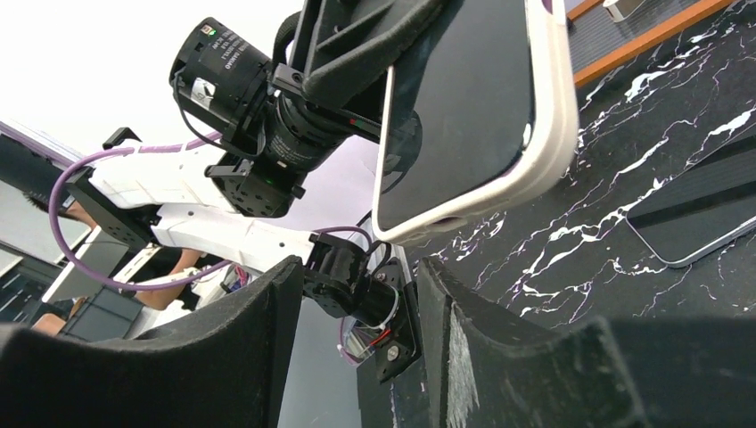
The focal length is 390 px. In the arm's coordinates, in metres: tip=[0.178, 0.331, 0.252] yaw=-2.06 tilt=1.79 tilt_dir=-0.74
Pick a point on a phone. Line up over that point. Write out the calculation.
Phone: pixel (696, 213)
Going straight down, the gripper lands: below the image
Offset right in the image ≈ 0.128 m
Offset up in the image ≈ 0.130 m
Image right, in the arm's axes = (cos(yaw), sin(yaw)) = (cos(-2.06), sin(-2.06)) = (-0.470, -0.883)
Image up, in the arm's axes = (-sin(yaw), cos(yaw)) = (0.883, -0.470)
Move = offset right · image right + offset up · image up = 0.128 · (-0.470, -0.883) + 0.130 · (0.883, -0.470) = (0.055, -0.174) m
Goal = tip + move = (0.178, 0.331) + (0.055, -0.174) = (0.233, 0.157) m
Distance to move = √(0.055² + (-0.174)²) = 0.182 m
Already lined up (within 0.02 m)? 0.182 ≥ 0.02, so no
